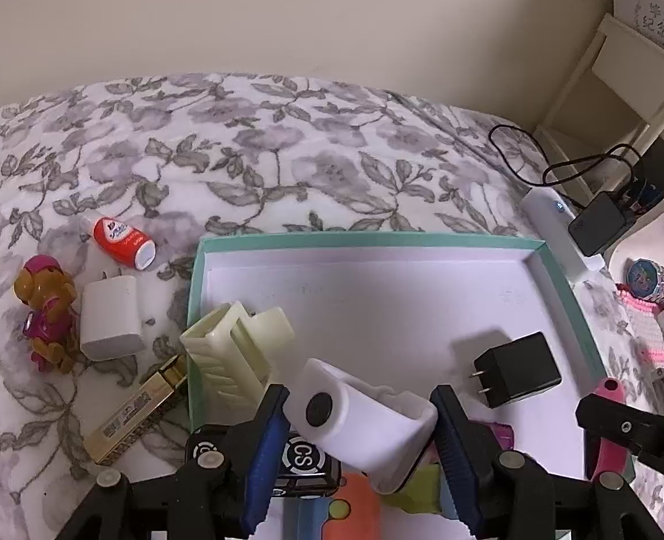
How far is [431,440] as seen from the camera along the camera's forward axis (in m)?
0.10

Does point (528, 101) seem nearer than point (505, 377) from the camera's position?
No

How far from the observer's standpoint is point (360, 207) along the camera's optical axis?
0.30m

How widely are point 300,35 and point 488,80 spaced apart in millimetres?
305

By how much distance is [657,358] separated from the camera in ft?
0.98

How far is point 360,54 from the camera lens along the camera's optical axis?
434 mm

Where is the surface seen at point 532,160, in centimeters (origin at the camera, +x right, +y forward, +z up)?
(29.1, 44.4, 17.0)

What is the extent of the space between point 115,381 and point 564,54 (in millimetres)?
731

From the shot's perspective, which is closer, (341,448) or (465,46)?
(341,448)

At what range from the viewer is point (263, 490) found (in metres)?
0.07

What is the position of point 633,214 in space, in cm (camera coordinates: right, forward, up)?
(29.5, 25.2, 6.5)

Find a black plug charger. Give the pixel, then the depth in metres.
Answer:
(522, 372), 0.200 metres

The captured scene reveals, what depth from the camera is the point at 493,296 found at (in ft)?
0.88

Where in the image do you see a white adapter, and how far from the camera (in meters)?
[110,326], 0.173 meters

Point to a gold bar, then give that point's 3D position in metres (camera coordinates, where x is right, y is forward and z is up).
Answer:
(142, 409), at (-0.103, 0.157, -0.071)

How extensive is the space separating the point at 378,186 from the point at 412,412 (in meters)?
0.26

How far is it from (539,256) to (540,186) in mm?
116

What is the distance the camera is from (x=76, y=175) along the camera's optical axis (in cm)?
26.0

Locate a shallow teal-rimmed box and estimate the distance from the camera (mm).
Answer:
(559, 277), 268 mm

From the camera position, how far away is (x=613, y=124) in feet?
1.70

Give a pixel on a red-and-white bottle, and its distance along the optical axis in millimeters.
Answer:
(122, 243), 214 millimeters

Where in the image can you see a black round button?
(318, 409)

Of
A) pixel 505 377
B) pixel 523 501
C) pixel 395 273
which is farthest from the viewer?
pixel 395 273
